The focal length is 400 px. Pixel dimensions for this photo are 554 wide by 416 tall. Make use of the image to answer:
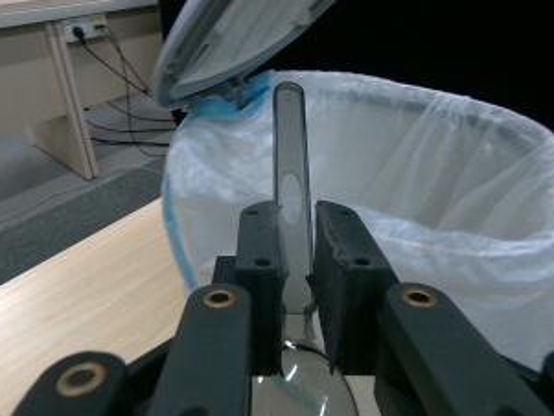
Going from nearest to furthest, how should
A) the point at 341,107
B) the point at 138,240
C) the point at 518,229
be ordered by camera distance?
the point at 518,229, the point at 341,107, the point at 138,240

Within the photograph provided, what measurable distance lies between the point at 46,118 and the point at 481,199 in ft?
5.42

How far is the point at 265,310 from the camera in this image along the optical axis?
79 mm

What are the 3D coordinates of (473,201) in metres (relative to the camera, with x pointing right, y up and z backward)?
(0.138, 0.005, -0.284)

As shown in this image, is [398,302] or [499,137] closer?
[398,302]

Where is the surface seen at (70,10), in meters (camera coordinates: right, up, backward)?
(-0.743, 0.714, -1.405)

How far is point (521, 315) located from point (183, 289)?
0.35 m

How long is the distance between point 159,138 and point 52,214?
2.357 ft

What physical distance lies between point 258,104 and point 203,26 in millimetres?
108

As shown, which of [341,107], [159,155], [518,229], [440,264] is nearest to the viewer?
[440,264]

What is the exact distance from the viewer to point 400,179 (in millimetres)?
319

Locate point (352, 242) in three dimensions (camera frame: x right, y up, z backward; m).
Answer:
(0.016, -0.007, -0.087)

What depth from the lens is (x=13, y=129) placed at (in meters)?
1.44

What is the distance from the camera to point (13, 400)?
33.6 centimetres

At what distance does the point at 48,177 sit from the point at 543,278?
198.1 cm

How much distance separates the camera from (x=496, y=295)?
0.505ft

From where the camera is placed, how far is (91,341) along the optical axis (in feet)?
1.27

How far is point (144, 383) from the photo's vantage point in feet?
0.21

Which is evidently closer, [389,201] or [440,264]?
[440,264]

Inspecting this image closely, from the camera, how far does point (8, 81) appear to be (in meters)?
1.36

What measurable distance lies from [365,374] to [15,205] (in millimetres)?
1870

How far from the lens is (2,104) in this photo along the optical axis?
54.23 inches

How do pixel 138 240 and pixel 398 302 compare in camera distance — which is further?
pixel 138 240
